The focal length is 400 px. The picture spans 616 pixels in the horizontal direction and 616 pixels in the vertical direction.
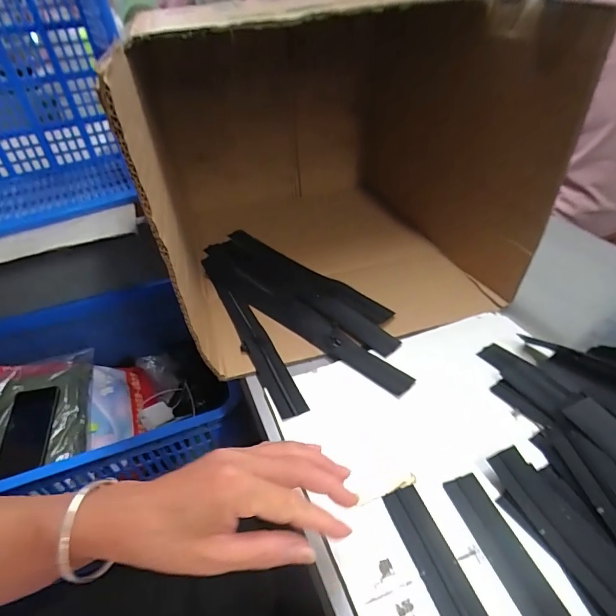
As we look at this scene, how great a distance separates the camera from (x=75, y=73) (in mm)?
913

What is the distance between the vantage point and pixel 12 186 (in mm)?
907

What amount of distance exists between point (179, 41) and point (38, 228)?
0.54m

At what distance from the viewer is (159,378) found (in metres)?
0.93

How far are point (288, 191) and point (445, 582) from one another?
69.7cm

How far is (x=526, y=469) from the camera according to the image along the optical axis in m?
0.33

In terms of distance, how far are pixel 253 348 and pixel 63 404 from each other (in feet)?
1.64

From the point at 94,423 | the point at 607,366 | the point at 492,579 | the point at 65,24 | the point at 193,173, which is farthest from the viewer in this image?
the point at 65,24

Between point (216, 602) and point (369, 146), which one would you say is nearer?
point (216, 602)

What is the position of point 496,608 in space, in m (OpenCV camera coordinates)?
(0.132, 0.211, 0.271)

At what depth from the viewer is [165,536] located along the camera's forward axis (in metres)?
0.23

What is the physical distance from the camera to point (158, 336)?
0.90 meters

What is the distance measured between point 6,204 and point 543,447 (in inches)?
40.56

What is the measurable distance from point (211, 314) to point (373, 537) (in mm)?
367

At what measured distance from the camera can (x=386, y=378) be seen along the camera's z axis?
433 millimetres

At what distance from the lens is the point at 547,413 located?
0.38 meters

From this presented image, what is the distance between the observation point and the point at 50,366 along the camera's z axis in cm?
79.0

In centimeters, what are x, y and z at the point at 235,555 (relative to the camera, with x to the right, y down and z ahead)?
(-4.4, 15.1, 23.4)

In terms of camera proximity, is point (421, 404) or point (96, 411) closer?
point (421, 404)

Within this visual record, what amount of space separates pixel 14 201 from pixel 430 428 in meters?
0.94

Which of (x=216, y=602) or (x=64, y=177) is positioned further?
(x=64, y=177)

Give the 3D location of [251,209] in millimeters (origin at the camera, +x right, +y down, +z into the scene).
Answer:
(-116, -200, 815)

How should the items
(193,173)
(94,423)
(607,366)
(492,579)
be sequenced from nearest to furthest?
1. (492,579)
2. (607,366)
3. (193,173)
4. (94,423)
